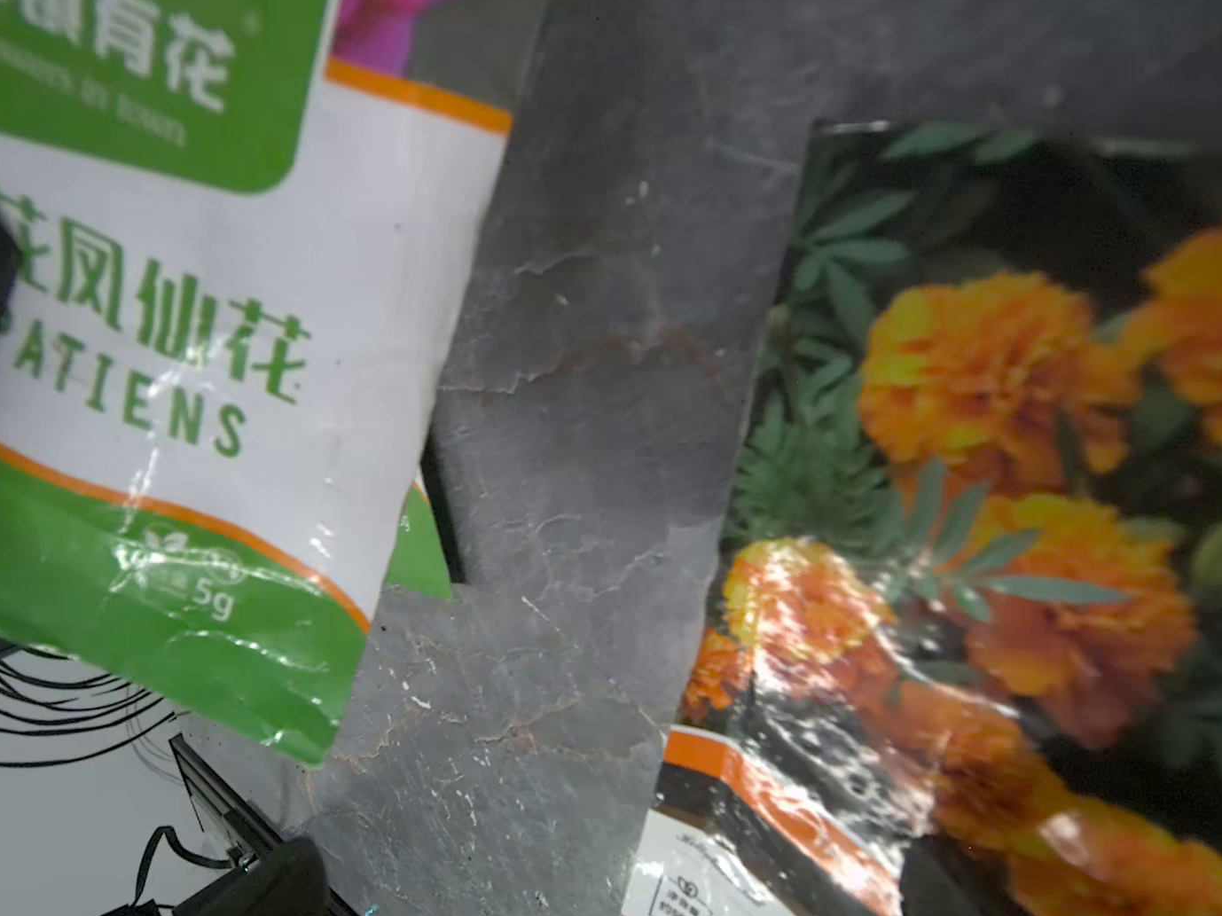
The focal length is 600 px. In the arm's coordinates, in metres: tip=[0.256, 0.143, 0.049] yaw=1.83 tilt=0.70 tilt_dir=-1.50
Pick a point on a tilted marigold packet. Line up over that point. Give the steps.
Tilted marigold packet: at (1028, 548)
Where the gripper would land: (738, 739)
Gap right in the picture ~ 0.041 m
Gap up in the picture ~ 0.050 m
Picture right, in the arm's axes = (cos(yaw), sin(yaw)) = (cos(1.83), sin(1.83)) = (-0.256, 0.967)
Picture up, in the arm's axes = (-sin(yaw), cos(yaw)) = (-0.967, -0.256)
Move = gap right * picture right + gap up * picture up = 0.041 * (-0.256, 0.967) + 0.050 * (-0.967, -0.256) = (-0.059, 0.027) m
New position = tip + move = (0.256, 0.143) + (-0.059, 0.027) = (0.197, 0.170) m
Length of the move = sqrt((-0.059)**2 + 0.027**2) = 0.065 m
Lined up before the move (within 0.02 m)? 0.065 >= 0.02, so no
